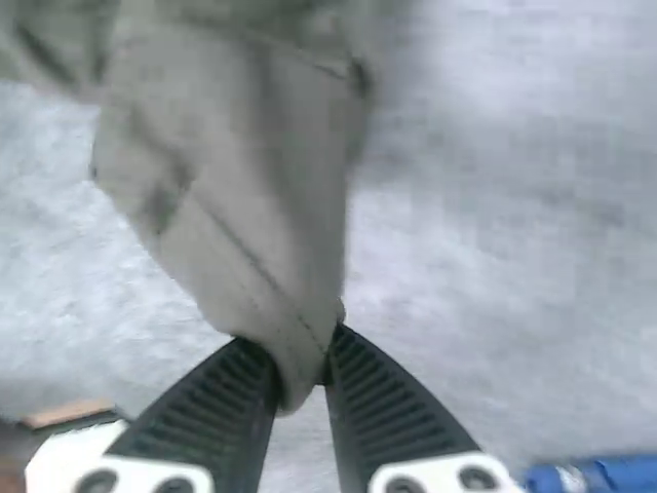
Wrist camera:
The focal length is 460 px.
- What is the depth value of the point at x=482, y=19?
A: 0.167 metres B: 0.082 metres
- A
- What is the depth value of the point at x=462, y=50?
A: 0.060 metres B: 0.291 metres C: 0.172 metres D: 0.101 metres
- C
- Let me know whether the point at x=369, y=232 is farther from the camera than 0.1 metres.
A: No B: Yes
- B
- depth check: the point at x=484, y=237 beyond the point at x=580, y=64?
A: No B: Yes
- B
- Range to the point at x=557, y=274?
A: 0.143 metres B: 0.214 metres
- B
- Judging from the image, how far is the point at x=143, y=340 from the point at x=484, y=237?
A: 0.381 metres B: 0.176 metres C: 0.826 metres D: 0.081 metres
- B
- Please tell me the depth of the point at x=143, y=340 as seen from the camera.
A: 0.082 metres B: 0.238 metres C: 0.405 metres D: 0.140 metres
- B
